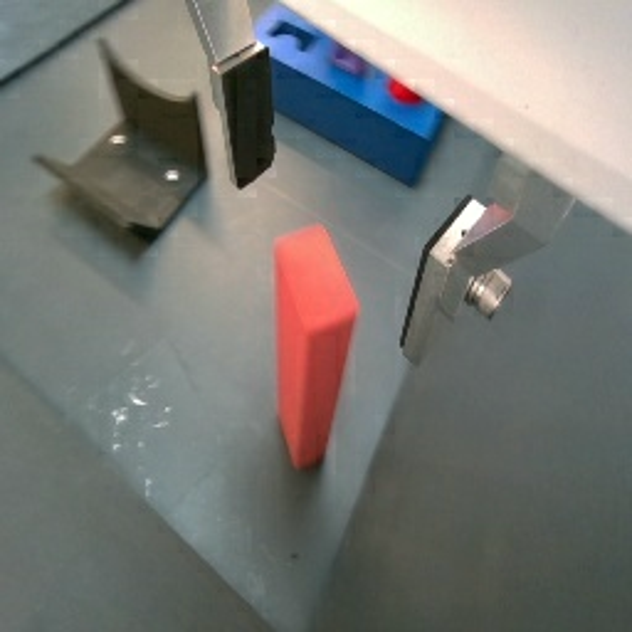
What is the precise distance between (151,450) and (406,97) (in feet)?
1.141

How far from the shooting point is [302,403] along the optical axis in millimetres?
208

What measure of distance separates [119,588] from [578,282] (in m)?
0.374

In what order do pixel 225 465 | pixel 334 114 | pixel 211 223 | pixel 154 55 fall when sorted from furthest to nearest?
pixel 154 55 > pixel 334 114 > pixel 211 223 > pixel 225 465

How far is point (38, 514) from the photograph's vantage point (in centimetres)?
22.9

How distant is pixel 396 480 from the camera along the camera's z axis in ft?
0.847

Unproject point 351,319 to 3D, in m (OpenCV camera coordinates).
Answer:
(0.019, 0.001, 0.168)

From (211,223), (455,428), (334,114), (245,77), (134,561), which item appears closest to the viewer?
(245,77)

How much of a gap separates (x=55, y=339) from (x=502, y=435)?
0.352 meters

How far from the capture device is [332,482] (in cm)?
28.5

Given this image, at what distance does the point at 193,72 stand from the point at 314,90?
6.83 inches

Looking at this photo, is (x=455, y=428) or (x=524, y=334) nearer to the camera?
(x=455, y=428)

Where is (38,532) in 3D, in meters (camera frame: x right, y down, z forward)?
(-0.160, 0.096, 0.225)

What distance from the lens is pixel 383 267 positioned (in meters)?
0.371

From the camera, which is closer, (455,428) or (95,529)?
(95,529)

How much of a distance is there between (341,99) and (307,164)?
6.2 cm

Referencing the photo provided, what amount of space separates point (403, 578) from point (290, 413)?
9.8cm

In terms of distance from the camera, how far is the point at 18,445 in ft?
0.826

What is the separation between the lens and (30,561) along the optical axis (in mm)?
219

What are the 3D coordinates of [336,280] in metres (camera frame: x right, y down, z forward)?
(0.013, -0.012, 0.173)

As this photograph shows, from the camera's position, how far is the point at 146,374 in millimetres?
311

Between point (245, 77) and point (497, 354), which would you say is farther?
point (497, 354)

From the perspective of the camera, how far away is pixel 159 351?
0.320 meters
